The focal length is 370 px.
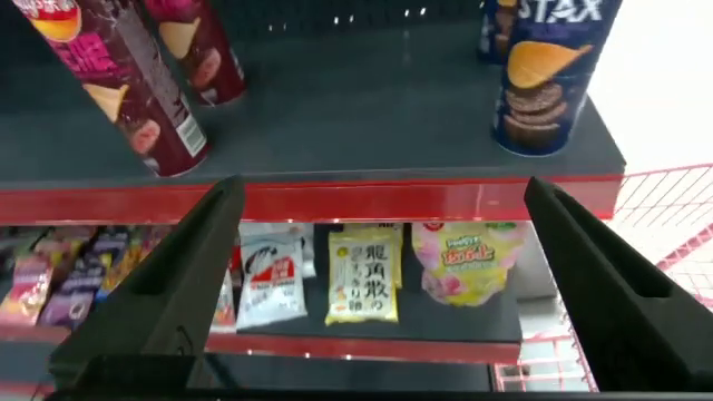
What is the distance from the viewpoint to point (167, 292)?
0.076 m

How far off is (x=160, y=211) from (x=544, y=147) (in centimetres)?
35.6

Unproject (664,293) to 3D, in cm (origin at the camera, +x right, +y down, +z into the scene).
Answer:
(6.6, 2.0, 7.8)

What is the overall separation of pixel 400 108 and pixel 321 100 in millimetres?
91

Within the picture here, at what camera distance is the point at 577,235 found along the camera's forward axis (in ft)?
0.304

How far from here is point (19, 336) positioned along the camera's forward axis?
0.782 m

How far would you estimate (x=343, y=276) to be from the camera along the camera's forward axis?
708 mm

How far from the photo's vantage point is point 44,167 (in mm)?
405

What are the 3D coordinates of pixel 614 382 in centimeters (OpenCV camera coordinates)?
(5.6, 3.9, 7.9)

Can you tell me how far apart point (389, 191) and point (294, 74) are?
23.1cm

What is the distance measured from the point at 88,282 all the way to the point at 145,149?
2.120 feet

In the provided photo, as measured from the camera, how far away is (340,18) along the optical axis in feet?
1.677

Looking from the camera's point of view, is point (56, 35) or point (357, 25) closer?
point (56, 35)

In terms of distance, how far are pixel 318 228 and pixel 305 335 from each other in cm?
23.4

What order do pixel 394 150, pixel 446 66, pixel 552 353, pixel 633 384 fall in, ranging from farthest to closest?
pixel 552 353, pixel 446 66, pixel 394 150, pixel 633 384

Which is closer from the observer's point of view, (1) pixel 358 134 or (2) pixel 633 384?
(2) pixel 633 384

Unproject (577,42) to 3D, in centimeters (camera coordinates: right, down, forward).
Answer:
(14.4, -10.4, 23.7)

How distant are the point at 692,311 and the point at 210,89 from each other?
0.439 metres

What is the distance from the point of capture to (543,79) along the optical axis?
260mm

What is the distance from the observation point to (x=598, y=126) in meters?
0.320

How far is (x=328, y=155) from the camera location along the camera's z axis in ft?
1.121

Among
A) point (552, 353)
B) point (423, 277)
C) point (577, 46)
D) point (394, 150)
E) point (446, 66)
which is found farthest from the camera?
point (552, 353)
